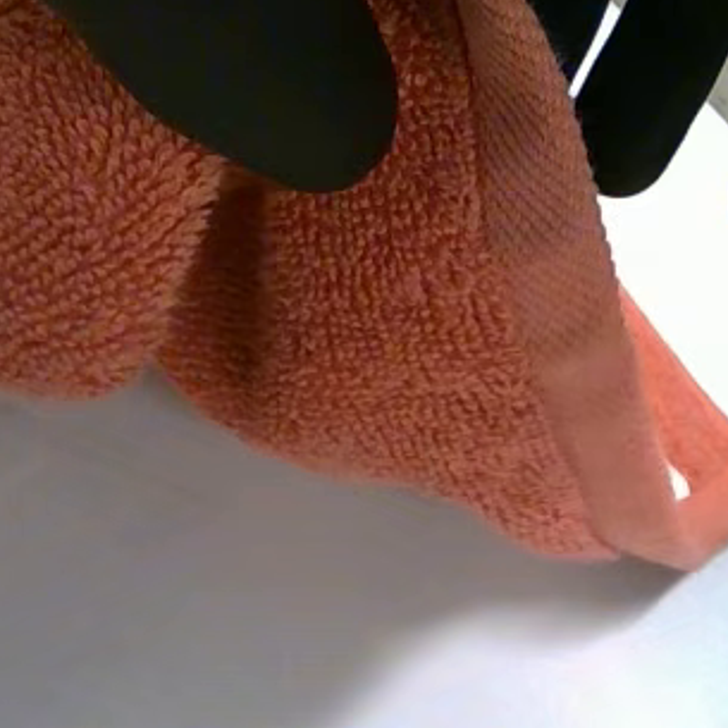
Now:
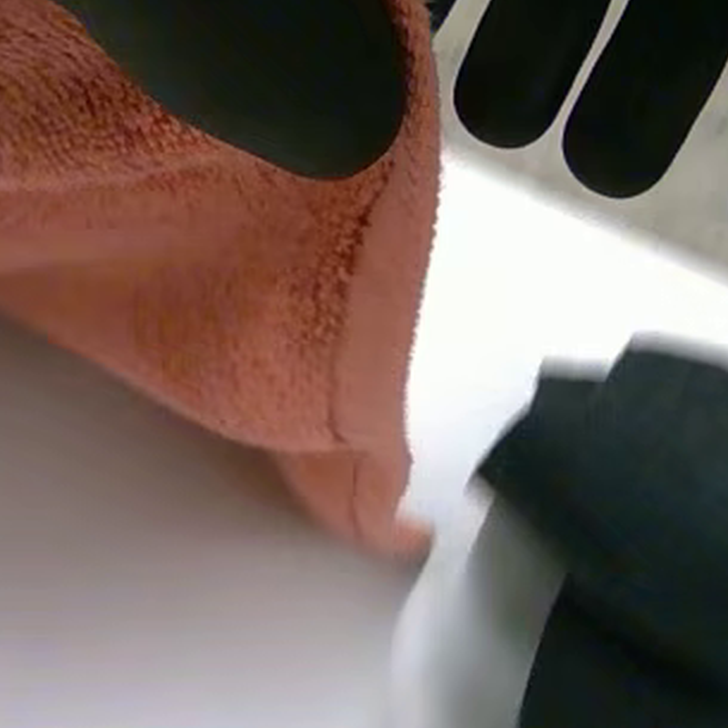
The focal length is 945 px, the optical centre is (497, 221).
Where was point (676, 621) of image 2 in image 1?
out of view
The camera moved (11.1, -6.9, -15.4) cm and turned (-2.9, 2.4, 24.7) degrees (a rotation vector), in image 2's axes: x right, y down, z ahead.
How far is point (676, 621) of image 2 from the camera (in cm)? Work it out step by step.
Same point in image 1: out of view, so can't triangulate
Depth by eye ≈ 28.7 cm
